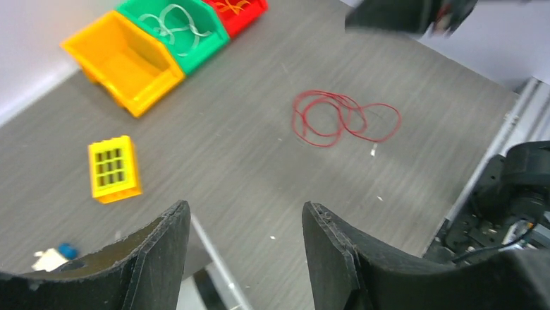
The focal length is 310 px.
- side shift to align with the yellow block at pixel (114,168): left: 221 millimetres
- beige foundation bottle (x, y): no beige foundation bottle in view
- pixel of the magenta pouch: magenta pouch not visible
